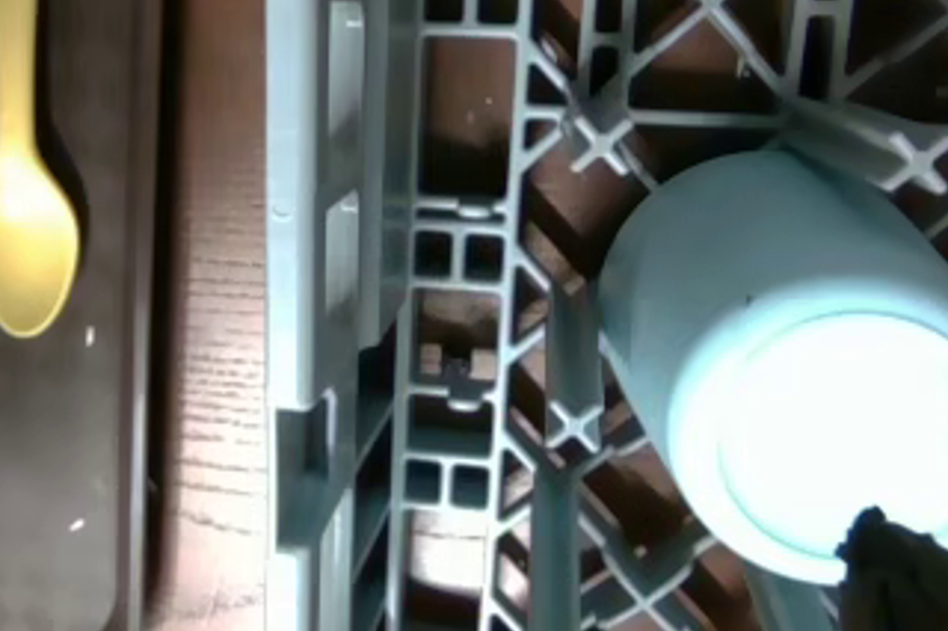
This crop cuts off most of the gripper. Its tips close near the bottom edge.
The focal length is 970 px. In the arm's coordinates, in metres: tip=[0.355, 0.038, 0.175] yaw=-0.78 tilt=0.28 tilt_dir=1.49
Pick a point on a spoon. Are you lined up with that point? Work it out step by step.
Spoon: at (28, 220)
Spot straight below the gripper: (477, 255)
Error right in the picture: about -0.134 m
Error up in the picture: about 0.004 m
Picture right, in the arm's axes = (cos(yaw), sin(yaw)) = (cos(-0.78), sin(-0.78)) = (0.711, -0.703)
Picture up, in the arm's axes = (-sin(yaw), cos(yaw)) = (0.703, 0.711)
Move = error right * picture right + error up * picture up = -0.134 * (0.711, -0.703) + 0.004 * (0.703, 0.711) = (-0.092, 0.097) m
Goal = tip + move = (0.355, 0.038) + (-0.092, 0.097) = (0.263, 0.135) m
Length of the move = sqrt((-0.092)^2 + 0.097^2) = 0.134 m
Lined up (within 0.02 m)? 0.134 >= 0.02, so no
